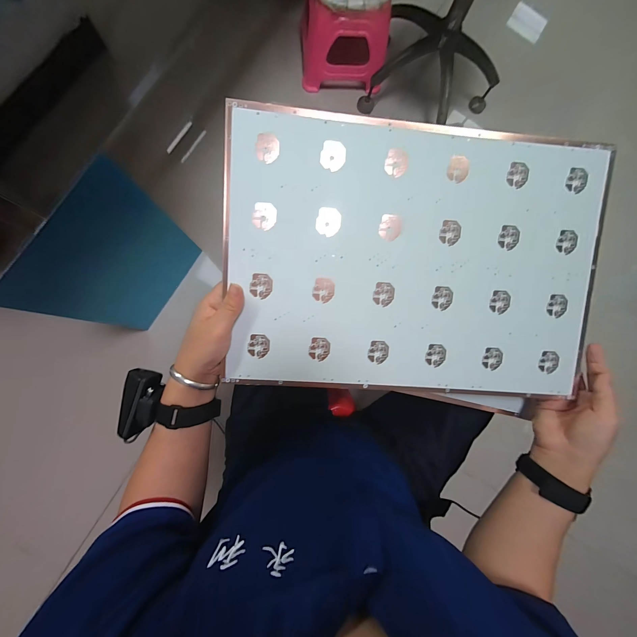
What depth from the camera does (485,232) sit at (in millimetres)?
307

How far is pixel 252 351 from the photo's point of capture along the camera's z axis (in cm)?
31.0

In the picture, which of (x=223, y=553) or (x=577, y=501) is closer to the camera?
(x=223, y=553)

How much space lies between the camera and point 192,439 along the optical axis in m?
0.316

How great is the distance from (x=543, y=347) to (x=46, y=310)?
0.807m

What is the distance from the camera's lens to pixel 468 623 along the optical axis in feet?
0.644

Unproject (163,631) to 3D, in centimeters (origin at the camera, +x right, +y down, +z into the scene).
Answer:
(-8.8, 17.7, 15.4)

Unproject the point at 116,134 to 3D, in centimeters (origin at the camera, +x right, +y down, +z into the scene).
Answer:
(-53.2, -48.5, 71.4)

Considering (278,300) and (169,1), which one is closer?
(278,300)

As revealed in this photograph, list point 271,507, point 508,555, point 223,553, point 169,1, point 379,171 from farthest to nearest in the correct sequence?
point 169,1 > point 508,555 > point 379,171 > point 271,507 > point 223,553

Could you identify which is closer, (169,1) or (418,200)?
(418,200)

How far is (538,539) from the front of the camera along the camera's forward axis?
31.4cm

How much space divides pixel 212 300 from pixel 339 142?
0.215 meters

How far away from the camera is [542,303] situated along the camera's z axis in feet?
1.043

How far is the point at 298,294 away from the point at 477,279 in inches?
8.14

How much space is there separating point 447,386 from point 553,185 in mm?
256

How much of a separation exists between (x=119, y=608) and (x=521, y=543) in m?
0.403

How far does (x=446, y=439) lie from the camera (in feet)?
1.500

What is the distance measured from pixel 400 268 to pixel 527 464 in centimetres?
29.9

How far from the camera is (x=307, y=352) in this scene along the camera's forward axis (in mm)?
313

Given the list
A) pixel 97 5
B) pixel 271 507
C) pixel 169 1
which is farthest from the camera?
pixel 169 1

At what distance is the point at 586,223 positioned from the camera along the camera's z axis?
0.308m

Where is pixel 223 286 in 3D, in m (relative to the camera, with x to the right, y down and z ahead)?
(-0.103, -0.034, 0.295)
